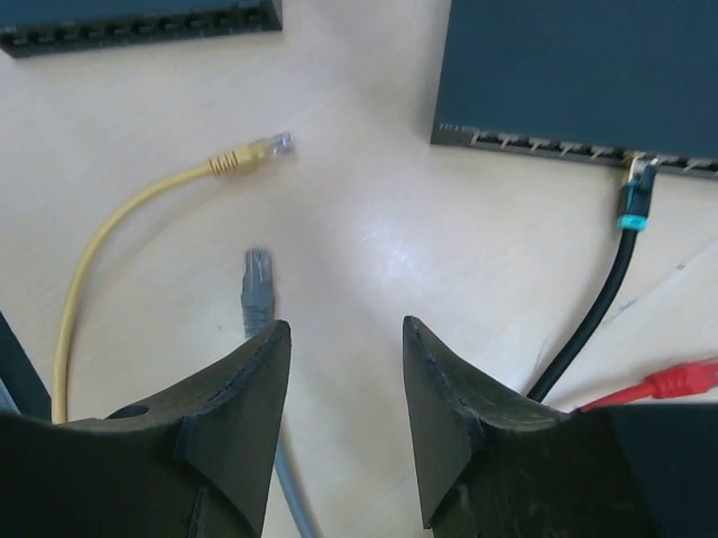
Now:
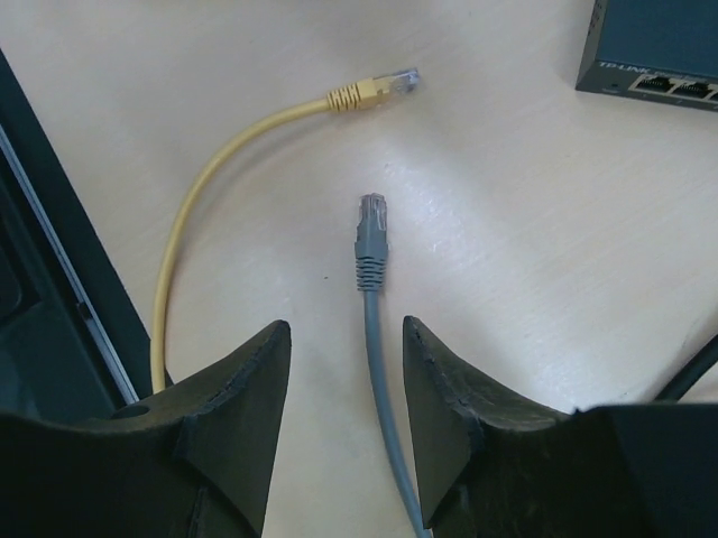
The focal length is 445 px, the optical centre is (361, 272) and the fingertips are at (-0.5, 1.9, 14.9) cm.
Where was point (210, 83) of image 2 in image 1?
[101, 153]
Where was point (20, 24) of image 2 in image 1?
out of view
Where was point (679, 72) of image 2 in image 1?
[503, 130]
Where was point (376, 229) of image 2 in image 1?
[258, 280]
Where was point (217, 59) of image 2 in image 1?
[107, 131]
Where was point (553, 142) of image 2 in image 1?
[415, 191]
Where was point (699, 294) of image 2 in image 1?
[547, 315]
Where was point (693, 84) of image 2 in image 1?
[518, 139]
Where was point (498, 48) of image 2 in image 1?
[362, 111]
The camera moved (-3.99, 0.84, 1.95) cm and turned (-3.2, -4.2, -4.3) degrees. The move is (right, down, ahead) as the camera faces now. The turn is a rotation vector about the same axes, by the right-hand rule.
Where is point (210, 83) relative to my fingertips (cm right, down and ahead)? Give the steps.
In image 1: (101, 153)
Lens distortion: small
Without the rotation = (101, 153) rotated by (3.2, 4.2, 4.3) degrees = (149, 113)
Disparity in x = 149 - 210 = -61 px
Pixels from centre = 149 - 361 = -212 px
Depth = (focal length * move right - pixels from centre * move ahead) / disparity = (445 * (-3.99) - (-212) * 1.95) / (-61) = (-1775.55 - (-413.4)) / (-61) = -1362.15 / (-61) = 22.3 cm
Right of the camera: about -7.6 cm
Down from the camera: about -9.6 cm
From the fingertips = (right, down, depth) - fingertips = (-7.6, -9.6, 22.3) - (-0.5, 1.9, 14.9) = (-7.1, -11.5, 7.4) cm
Between the fingers? no
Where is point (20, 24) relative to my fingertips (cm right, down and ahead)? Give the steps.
In image 1: out of view, so can't triangulate
Depth by eye: about 24.0 cm
Right of the camera: about -18.6 cm
Down from the camera: about -13.6 cm
From the fingertips = (right, down, depth) - fingertips = (-18.6, -13.6, 24.0) - (-0.5, 1.9, 14.9) = (-18.1, -15.5, 9.1) cm
Between the fingers? no
